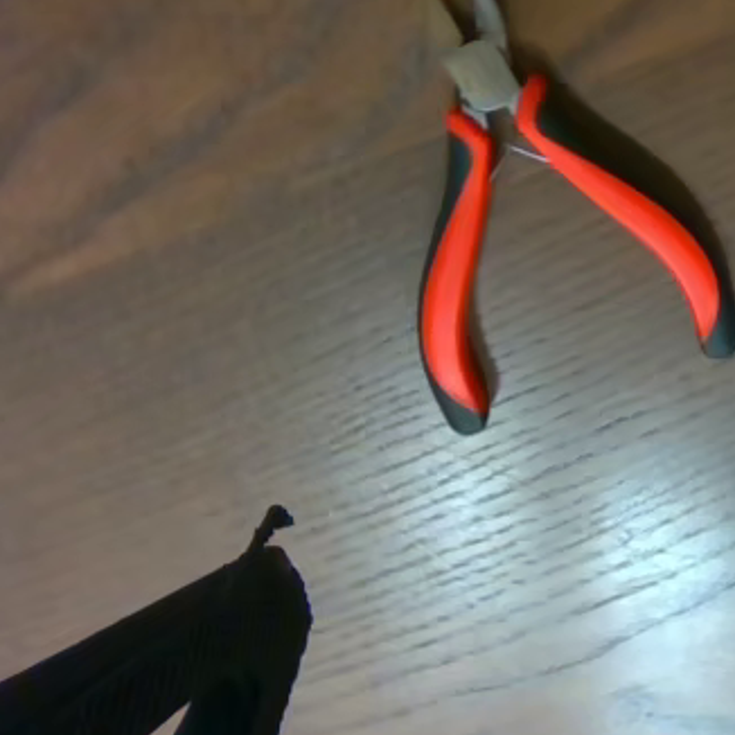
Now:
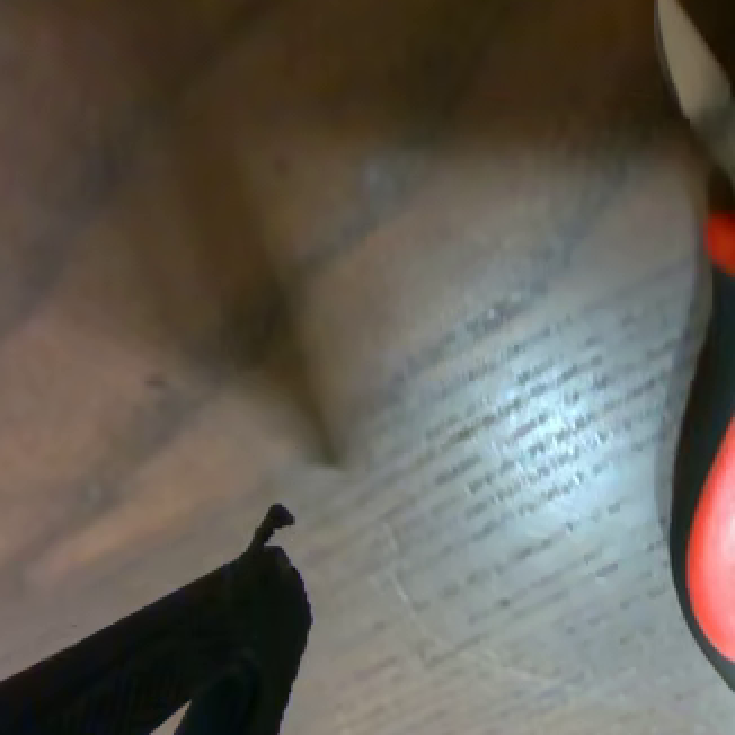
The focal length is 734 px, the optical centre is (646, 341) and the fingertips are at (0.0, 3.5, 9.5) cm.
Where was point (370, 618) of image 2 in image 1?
[228, 358]
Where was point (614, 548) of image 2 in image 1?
[391, 325]
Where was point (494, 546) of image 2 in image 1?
[317, 312]
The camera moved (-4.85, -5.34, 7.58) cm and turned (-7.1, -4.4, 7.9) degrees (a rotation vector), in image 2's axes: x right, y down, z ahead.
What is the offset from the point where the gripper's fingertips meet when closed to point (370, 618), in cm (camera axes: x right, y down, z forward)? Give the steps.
Match in image 1: (228, 358)
Lens distortion: small
Corrected for the turn = (228, 358) rotated by (7.1, 4.4, -7.9) degrees = (299, 320)
Parallax in y = 320 - 618 = -298 px
Pixels from centre = 320 - 341 = -21 px
Depth = (focal length * move down - pixels from centre * move ahead) / parallax = (734 * (-5.34) - (-21) * 7.58) / (-298) = (-3919.56 - (-159.18)) / (-298) = -3760.38 / (-298) = 12.6 cm
Right of the camera = (x - centre x) * depth / focal length = (370 - 646) * 12.6 / 734 = -4.7 cm
Down from the camera = (y - centre y) * depth / focal length = (618 - 341) * 12.6 / 734 = 4.8 cm
From the fingertips = (right, down, depth) - fingertips = (-4.7, 4.8, 12.6) - (0.0, 3.5, 9.5) = (-4.7, 1.3, 3.1) cm
Between the fingers? no
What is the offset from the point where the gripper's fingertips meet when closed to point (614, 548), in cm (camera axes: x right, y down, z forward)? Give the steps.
Match in image 1: (391, 325)
Lens distortion: small
Corrected for the turn = (391, 325) rotated by (7.1, 4.4, -7.9) degrees = (445, 266)
Parallax in y = 266 - 548 = -282 px
Pixels from centre = 266 - 341 = -75 px
Depth = (focal length * move down - pixels from centre * move ahead) / parallax = (734 * (-5.34) - (-75) * 7.58) / (-282) = (-3919.56 - (-568.5)) / (-282) = -3351.06 / (-282) = 11.9 cm
Right of the camera = (x - centre x) * depth / focal length = (614 - 646) * 11.9 / 734 = -0.5 cm
Down from the camera = (y - centre y) * depth / focal length = (548 - 341) * 11.9 / 734 = 3.4 cm
From the fingertips = (right, down, depth) - fingertips = (-0.5, 3.4, 11.9) - (0.0, 3.5, 9.5) = (-0.5, -0.1, 2.4) cm
Between the fingers? no
